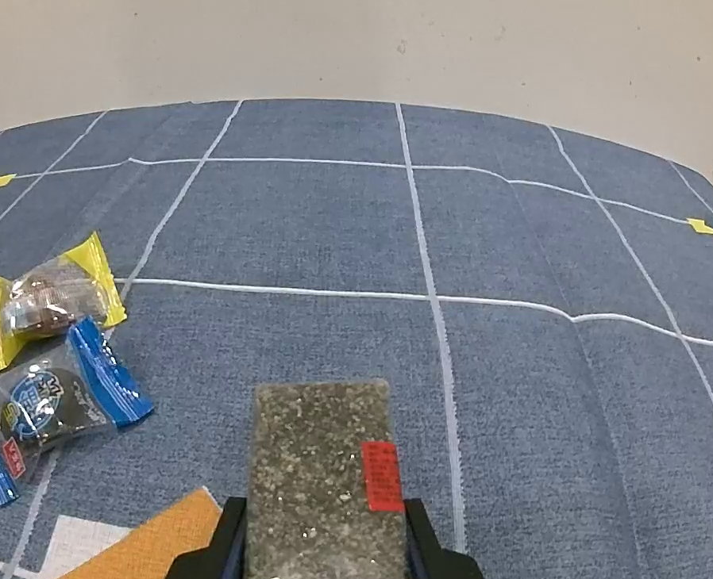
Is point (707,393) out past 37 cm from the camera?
Nope
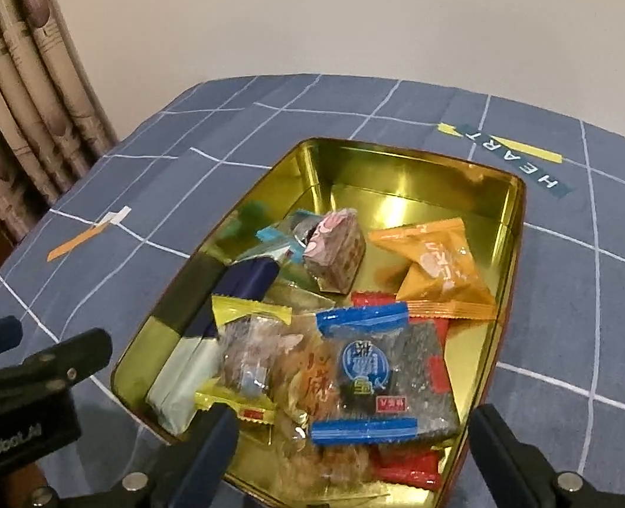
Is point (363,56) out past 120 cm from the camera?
Nope
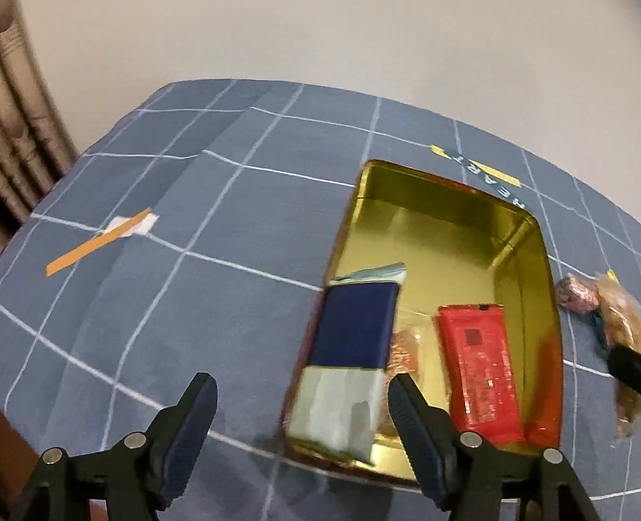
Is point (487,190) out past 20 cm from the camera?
Yep
